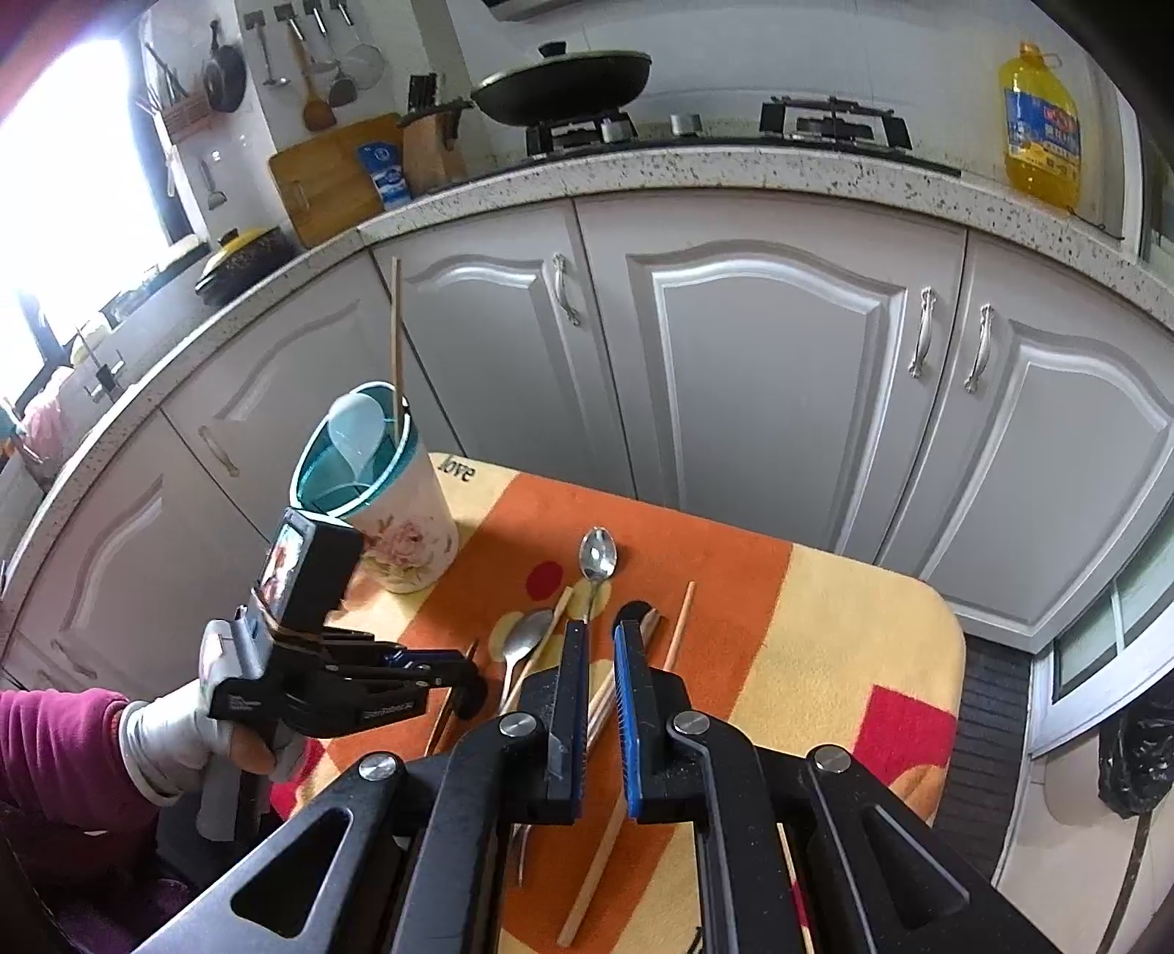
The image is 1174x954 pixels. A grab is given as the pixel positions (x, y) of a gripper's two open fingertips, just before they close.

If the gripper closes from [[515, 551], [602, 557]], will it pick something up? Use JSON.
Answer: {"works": false, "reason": "finger_hits_object"}

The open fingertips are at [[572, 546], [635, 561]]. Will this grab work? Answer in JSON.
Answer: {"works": true}

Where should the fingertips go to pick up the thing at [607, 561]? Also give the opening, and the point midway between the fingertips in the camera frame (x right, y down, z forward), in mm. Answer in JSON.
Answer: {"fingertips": [[567, 553], [632, 553]], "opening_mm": 53, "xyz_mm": [7, 26, 356]}

